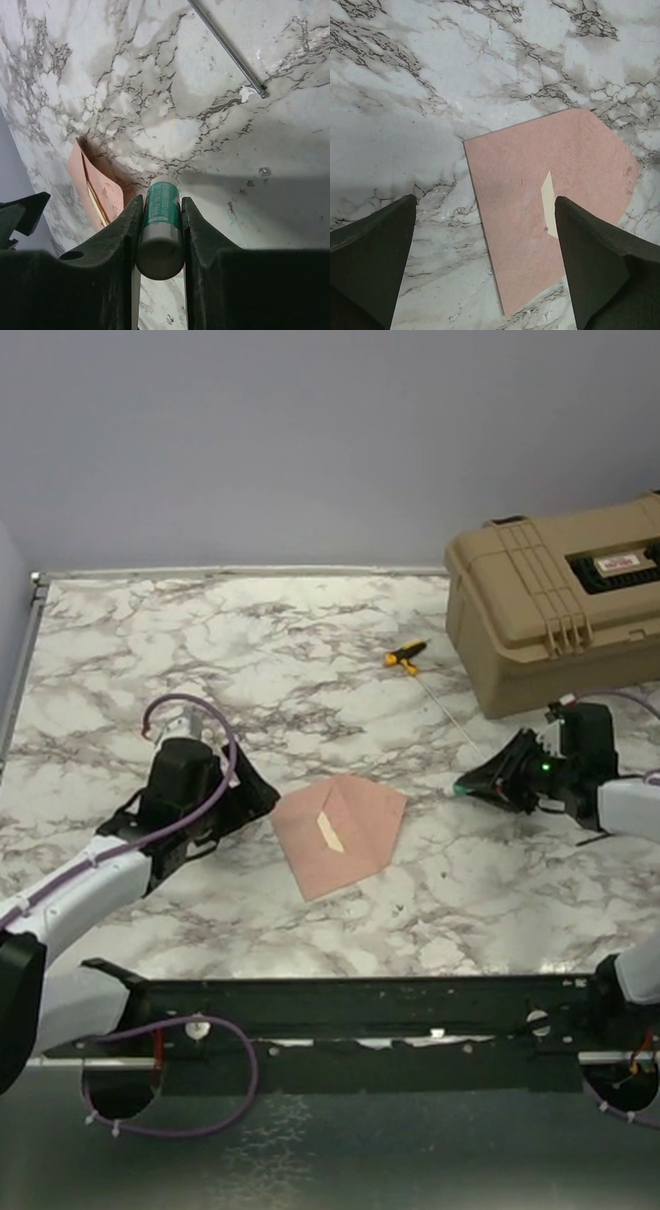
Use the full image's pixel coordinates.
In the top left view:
Need the closer of the thin metal rod at [226, 48] and the surface at [111, 243] to the camera.
the surface at [111, 243]
Depth-wise, the surface at [99, 278] or the surface at [0, 43]: which comes first?
the surface at [99, 278]
Find the distance between the surface at [161, 119] and the camera.
approx. 176 mm
Report the depth difference of the surface at [265, 63] with respect to the surface at [209, 243].
approx. 26 mm
